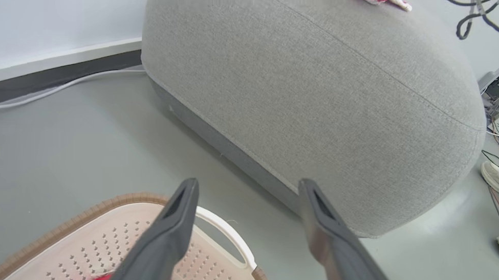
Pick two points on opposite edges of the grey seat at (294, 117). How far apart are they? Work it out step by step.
Actual size ≈ 43.6 cm
Opposite edges: (179, 117), (485, 117)
Size in pixels = 485 − 179 = 306 px
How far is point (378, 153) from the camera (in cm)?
28.8
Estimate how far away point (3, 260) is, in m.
0.280
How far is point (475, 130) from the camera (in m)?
0.263
